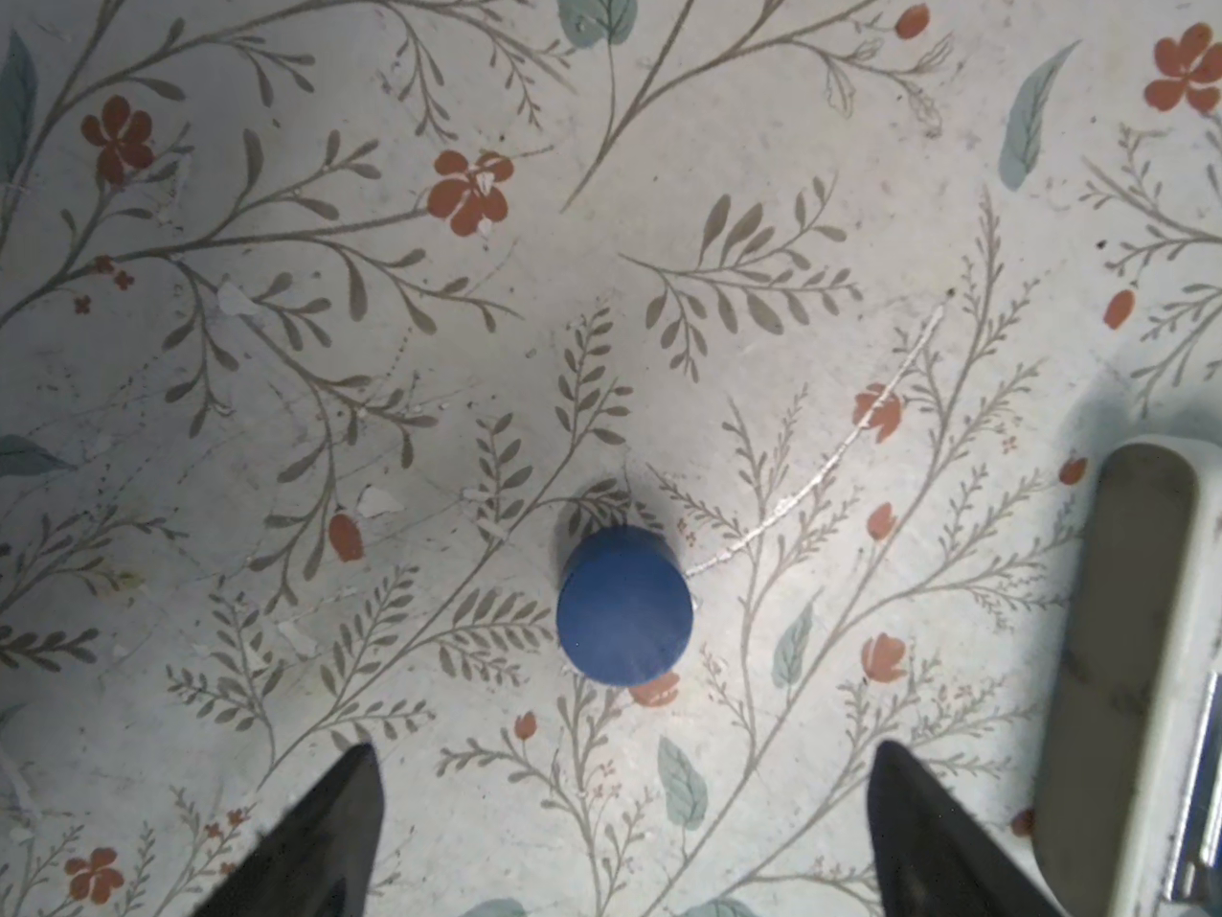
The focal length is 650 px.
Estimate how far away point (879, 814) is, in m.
0.090
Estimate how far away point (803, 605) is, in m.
0.157
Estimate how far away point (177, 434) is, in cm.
14.7
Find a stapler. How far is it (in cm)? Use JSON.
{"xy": [1188, 805], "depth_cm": 13.5}
